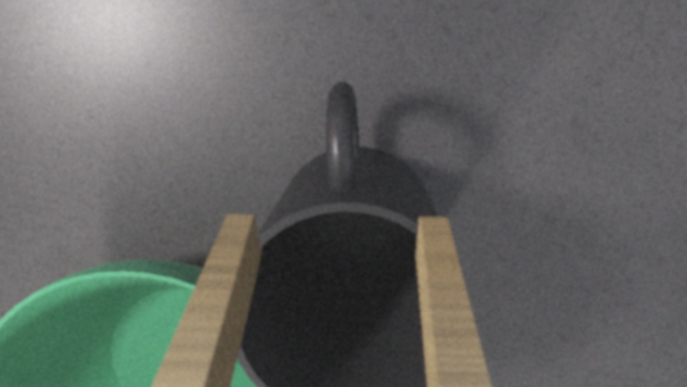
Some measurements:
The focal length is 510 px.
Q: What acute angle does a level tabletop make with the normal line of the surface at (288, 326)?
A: 0°.
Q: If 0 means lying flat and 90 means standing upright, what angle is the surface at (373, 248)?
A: 0°.
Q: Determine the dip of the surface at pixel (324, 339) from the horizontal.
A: 90°.
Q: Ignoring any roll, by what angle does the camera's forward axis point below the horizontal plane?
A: 74°.
